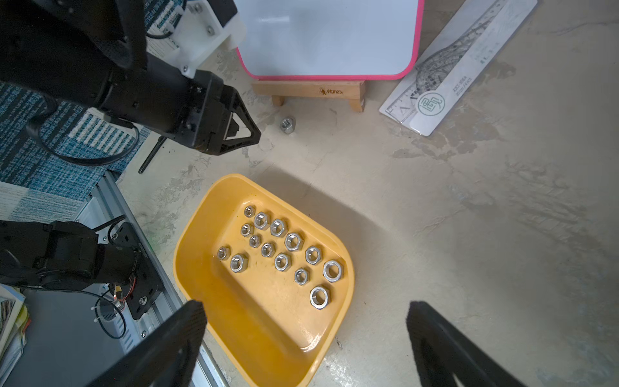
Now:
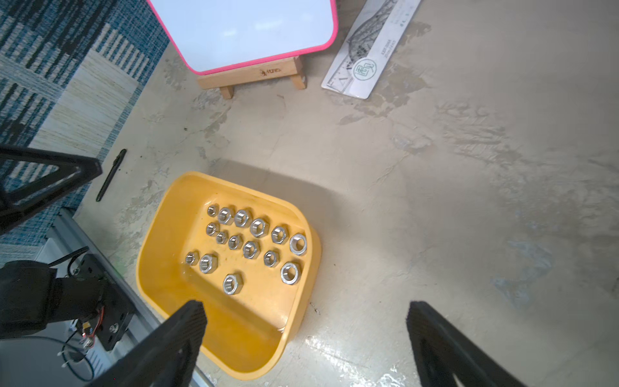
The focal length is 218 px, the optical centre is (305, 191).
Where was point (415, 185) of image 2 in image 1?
[466, 244]
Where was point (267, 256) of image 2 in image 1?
[298, 273]
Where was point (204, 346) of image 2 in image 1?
[229, 354]
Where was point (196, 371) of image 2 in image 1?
[213, 364]
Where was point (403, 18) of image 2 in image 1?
[485, 54]
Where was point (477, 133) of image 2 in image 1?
[551, 205]
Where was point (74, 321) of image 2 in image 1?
[108, 283]
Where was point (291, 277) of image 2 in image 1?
[320, 301]
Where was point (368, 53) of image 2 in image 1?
[437, 86]
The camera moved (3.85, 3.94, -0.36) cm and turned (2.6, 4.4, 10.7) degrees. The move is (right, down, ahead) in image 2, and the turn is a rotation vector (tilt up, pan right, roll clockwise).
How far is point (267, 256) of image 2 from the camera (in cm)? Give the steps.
Match in image 1: (298, 273)
Lens distortion: small, but non-square pixels can throw off triangulation
Estimated depth ≈ 29.4 cm
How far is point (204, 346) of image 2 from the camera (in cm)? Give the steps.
Match in image 1: (229, 354)
Lens distortion: small, but non-square pixels can throw off triangulation
Estimated depth ≈ 22.9 cm
